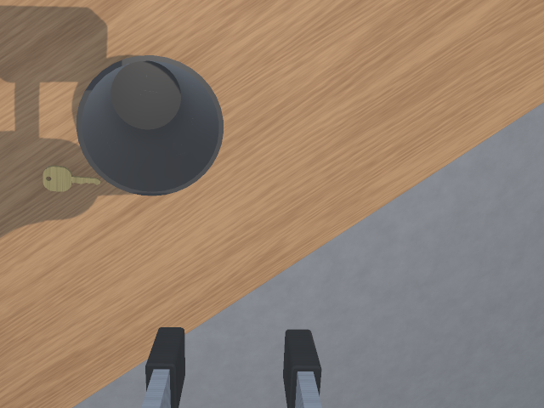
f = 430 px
camera range to the cup at (150, 125) - 0.351 m
point (48, 99)–point (105, 206) distance - 0.101 m
depth of the key at (63, 178) - 0.349 m
